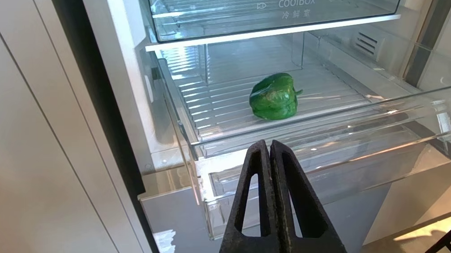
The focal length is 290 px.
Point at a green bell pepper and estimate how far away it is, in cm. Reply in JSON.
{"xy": [274, 96], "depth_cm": 50.6}
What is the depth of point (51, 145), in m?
0.474
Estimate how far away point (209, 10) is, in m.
0.451
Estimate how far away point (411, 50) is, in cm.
55.3
